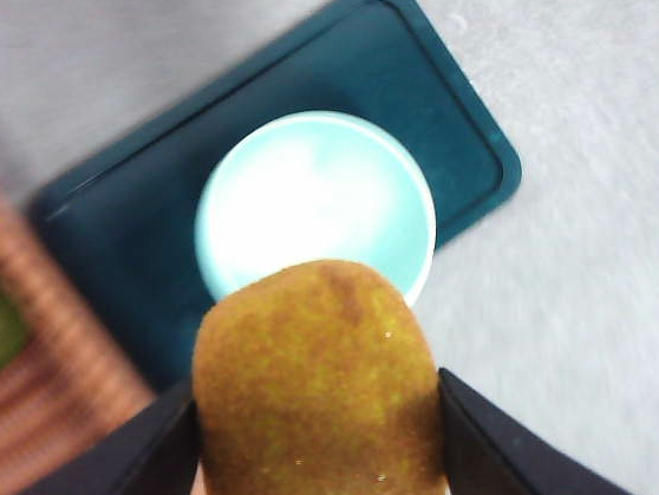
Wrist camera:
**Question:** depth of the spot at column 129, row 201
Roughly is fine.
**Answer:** 0.31 m

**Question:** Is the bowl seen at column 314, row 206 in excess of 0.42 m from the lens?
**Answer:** No

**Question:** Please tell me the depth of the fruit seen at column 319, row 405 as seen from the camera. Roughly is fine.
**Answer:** 0.10 m

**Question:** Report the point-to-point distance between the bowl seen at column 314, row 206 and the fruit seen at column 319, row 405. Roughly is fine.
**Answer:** 0.22 m

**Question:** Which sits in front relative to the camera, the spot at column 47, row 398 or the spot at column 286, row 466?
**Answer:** The spot at column 286, row 466

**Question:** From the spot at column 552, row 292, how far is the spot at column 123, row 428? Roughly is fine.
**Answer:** 0.31 m

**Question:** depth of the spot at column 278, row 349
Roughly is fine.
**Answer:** 0.10 m

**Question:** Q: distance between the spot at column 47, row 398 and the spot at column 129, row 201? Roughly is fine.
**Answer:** 0.12 m

